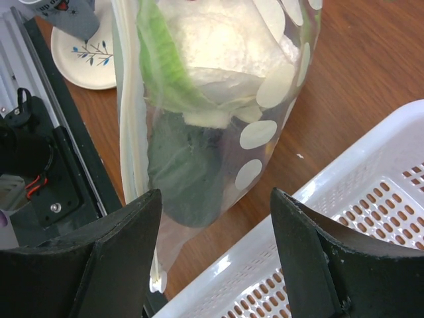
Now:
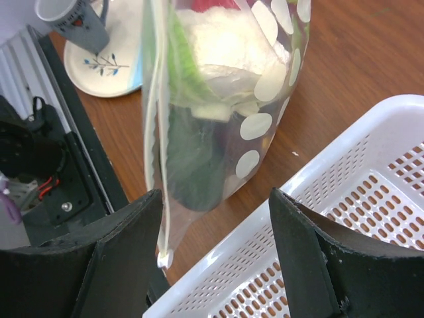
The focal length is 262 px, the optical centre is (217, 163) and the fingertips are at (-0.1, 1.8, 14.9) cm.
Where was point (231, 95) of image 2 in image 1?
[229, 101]
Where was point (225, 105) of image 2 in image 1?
[222, 112]
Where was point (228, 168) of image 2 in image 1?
[226, 180]
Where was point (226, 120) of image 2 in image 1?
[223, 127]
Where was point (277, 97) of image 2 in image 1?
[284, 100]
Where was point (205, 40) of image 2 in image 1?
[195, 37]
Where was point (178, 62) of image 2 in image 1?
[158, 67]
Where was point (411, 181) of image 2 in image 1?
out of view
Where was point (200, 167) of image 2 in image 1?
[193, 183]
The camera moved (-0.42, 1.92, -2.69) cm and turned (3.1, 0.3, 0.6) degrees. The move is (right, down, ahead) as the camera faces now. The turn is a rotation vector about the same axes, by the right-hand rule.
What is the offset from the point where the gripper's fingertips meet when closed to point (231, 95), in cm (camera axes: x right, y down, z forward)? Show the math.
Match in image 1: (229, 101)
Lens distortion: small
Corrected for the turn = (229, 101) rotated by (-3.1, -0.3, -0.6) degrees = (227, 116)
Shift in y = 116 - 95 = 21 px
Pixels from centre = 116 - 163 = -47 px
Depth = (focal length * move down - pixels from centre * move ahead) / shift = (262 * 1.92 - (-47) * (-2.69)) / 21 = (503.04 - 126.43) / 21 = 376.61 / 21 = 17.9 cm
Right of the camera = (x - centre x) * depth / focal length = (231 - 217) * 17.9 / 262 = 1.0 cm
Down from the camera = (y - centre y) * depth / focal length = (95 - 163) * 17.9 / 262 = -4.6 cm
Offset = (right, down, depth) - fingertips = (1.0, -4.6, 17.9) - (-0.1, 1.8, 14.9) = (1.1, -6.4, 3.0) cm
Between the fingers? no
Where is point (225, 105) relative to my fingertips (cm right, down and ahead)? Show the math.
Match in image 1: (222, 112)
Lens distortion: small
Corrected for the turn = (222, 112) rotated by (-3.1, -0.3, -0.6) degrees = (220, 127)
Shift in y = 127 - 105 = 22 px
Pixels from centre = 127 - 163 = -36 px
Depth = (focal length * move down - pixels from centre * move ahead) / shift = (262 * 1.92 - (-36) * (-2.69)) / 22 = (503.04 - 96.84) / 22 = 406.2 / 22 = 18.5 cm
Right of the camera = (x - centre x) * depth / focal length = (225 - 217) * 18.5 / 262 = 0.6 cm
Down from the camera = (y - centre y) * depth / focal length = (105 - 163) * 18.5 / 262 = -4.1 cm
Offset = (right, down, depth) - fingertips = (0.6, -4.1, 18.5) - (-0.1, 1.8, 14.9) = (0.7, -5.9, 3.6) cm
Between the fingers? no
